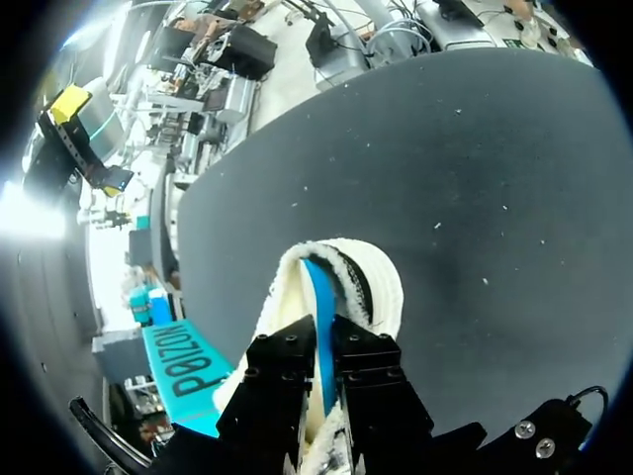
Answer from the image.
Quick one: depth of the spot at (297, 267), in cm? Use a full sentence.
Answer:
The spot at (297, 267) appears at a camera distance of 12.1 cm.
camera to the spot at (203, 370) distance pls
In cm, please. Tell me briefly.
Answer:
The depth of the spot at (203, 370) is 28.2 cm.
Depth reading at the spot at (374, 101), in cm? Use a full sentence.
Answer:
From the viewpoint of this photo, the spot at (374, 101) is 12.8 cm away.
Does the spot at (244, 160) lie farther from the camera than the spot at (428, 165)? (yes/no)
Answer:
Yes
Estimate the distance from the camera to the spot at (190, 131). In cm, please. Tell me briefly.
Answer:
The scene depth at the spot at (190, 131) is 162.4 cm.
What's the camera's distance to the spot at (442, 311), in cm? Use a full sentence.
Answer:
The estimated depth of the spot at (442, 311) from the camera is 10.9 cm.
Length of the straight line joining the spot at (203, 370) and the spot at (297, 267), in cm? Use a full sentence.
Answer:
The estimated distance from the spot at (297, 267) to the spot at (203, 370) is 33.9 cm.
